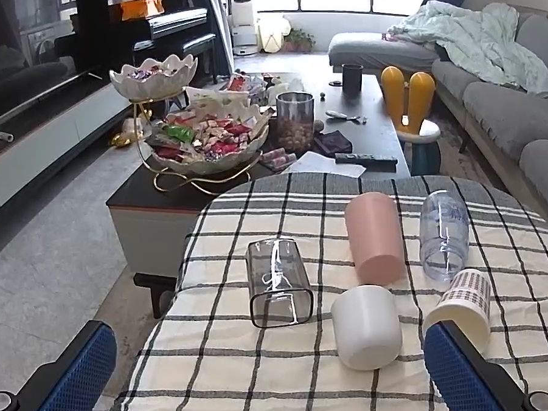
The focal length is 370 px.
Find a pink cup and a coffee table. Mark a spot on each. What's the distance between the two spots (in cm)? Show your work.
Pink cup: at (374, 238), depth ≈ 43.4 cm
Coffee table: at (177, 194), depth ≈ 82.7 cm
Gap in the image plane ≈ 34.4 cm
Depth gap = 82.7 - 43.4 = 39.3 cm
Straight-line distance = √(gap in the image plane² + depth gap²) = √(34.4² + 39.3²) = 52.2 cm
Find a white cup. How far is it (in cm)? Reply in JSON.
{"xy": [366, 326], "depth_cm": 33.3}
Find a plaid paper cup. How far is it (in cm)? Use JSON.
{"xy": [463, 303], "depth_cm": 32.4}
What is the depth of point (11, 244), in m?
1.37
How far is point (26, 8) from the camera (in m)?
1.52
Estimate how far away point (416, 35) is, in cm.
238.1
